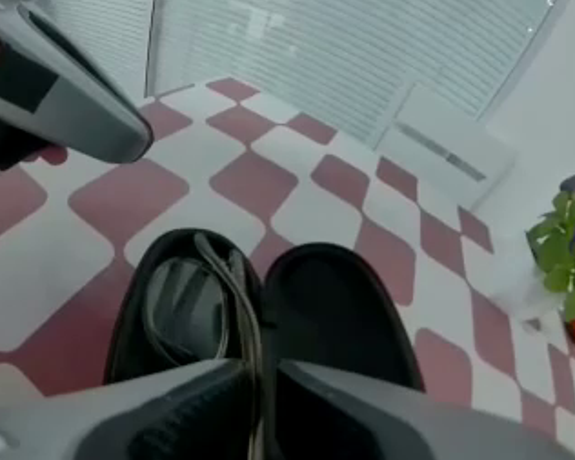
> Depth estimate for the empty lid seen at (337, 313), please.
0.160 m
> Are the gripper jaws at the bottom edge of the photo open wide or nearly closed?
Nearly closed
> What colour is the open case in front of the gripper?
Black
> i need the depth for the spot at (261, 117)
0.344 m
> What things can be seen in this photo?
Open case, checked tablecloth, plant, white chair, window blinds, gripper parts
